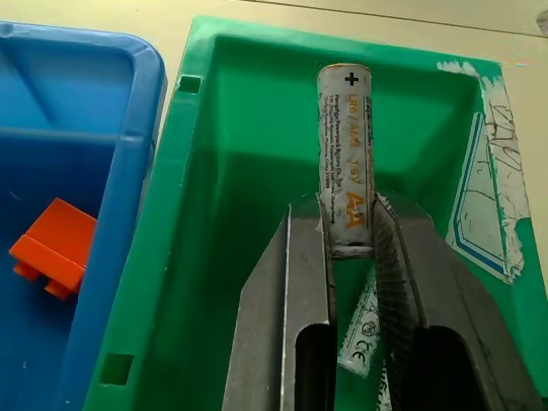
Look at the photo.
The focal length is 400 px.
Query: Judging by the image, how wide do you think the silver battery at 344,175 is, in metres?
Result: 0.013
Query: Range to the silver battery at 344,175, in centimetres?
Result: 9.4
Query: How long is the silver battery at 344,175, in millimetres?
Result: 48
